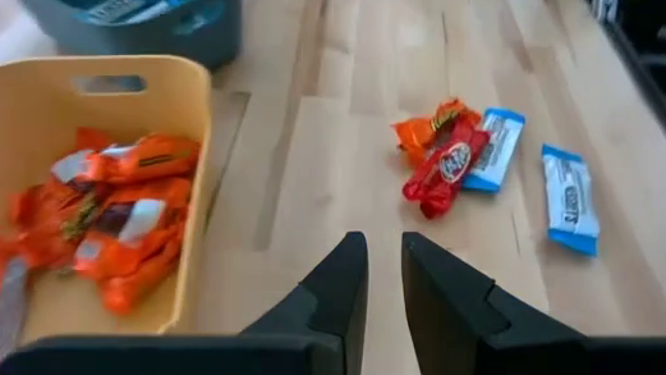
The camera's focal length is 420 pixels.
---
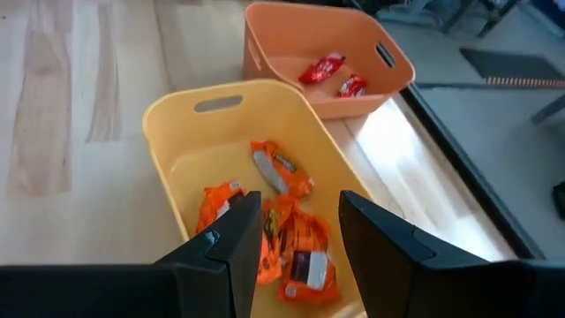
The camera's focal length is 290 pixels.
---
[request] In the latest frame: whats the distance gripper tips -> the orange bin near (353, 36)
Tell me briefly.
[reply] Measured at the fingertips, my distance to the orange bin near (353, 36) is 38.9 cm.
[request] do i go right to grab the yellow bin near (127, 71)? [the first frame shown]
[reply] No.
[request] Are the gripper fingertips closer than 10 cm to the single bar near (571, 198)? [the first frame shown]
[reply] No.
